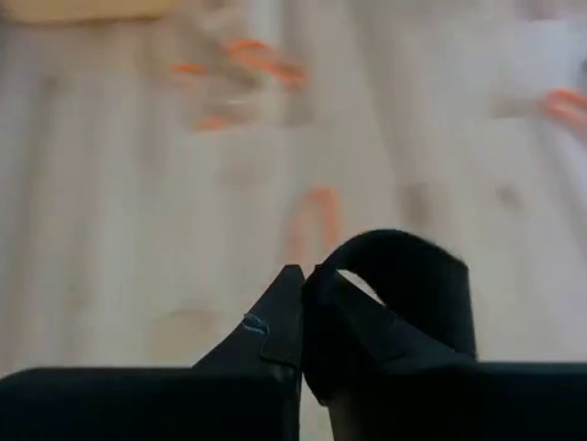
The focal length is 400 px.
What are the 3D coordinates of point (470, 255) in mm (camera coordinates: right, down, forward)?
(119, 24, 272)

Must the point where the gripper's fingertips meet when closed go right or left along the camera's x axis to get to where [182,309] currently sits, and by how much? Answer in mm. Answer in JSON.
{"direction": "left", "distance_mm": 81}

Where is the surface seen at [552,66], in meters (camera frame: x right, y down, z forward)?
(0.211, -0.126, 0.331)

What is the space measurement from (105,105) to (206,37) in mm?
112

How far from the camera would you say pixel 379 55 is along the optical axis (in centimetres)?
34.5

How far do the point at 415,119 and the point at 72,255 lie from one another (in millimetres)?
282

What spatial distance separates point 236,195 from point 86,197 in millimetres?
120

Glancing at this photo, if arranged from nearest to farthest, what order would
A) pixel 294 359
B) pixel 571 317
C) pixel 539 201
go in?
pixel 294 359, pixel 571 317, pixel 539 201

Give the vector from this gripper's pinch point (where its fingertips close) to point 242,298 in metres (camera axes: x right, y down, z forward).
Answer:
(-0.040, 0.034, 0.158)

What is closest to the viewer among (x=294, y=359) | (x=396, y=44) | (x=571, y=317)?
(x=294, y=359)

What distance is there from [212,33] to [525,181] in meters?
0.295

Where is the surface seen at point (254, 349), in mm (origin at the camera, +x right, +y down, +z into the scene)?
(-6, 20, 62)

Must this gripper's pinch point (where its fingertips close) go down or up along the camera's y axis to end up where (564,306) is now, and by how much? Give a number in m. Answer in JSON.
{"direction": "down", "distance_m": 0.036}

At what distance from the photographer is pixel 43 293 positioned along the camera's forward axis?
274 mm

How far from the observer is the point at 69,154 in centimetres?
32.1

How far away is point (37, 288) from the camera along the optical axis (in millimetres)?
276

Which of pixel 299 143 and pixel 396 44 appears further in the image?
pixel 396 44

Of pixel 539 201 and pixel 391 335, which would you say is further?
pixel 539 201

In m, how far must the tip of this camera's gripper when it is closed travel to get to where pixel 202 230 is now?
0.193

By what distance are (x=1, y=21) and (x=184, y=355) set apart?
1.306 feet

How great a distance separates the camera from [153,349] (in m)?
0.256

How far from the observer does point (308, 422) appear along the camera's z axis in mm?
236

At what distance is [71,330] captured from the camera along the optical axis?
10.37 inches

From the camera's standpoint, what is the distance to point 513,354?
247mm

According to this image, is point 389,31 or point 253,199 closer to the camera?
point 253,199

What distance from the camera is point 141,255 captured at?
283 mm

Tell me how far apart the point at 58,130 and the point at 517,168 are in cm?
37.2
